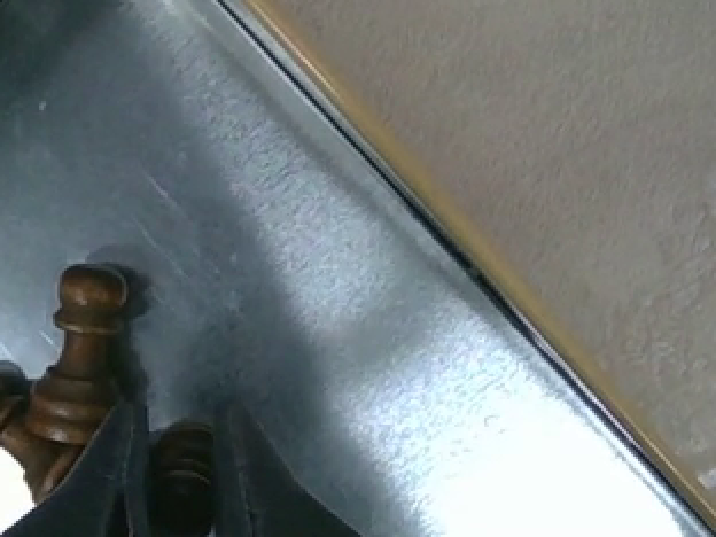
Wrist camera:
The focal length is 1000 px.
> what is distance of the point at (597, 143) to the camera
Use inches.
6.8 inches.
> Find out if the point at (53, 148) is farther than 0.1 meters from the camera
Yes.
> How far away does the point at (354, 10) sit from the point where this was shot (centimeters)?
16.7 centimeters.
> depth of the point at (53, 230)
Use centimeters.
16.2 centimeters.
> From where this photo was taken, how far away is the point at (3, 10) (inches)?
6.2 inches.
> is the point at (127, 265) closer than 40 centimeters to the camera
Yes.
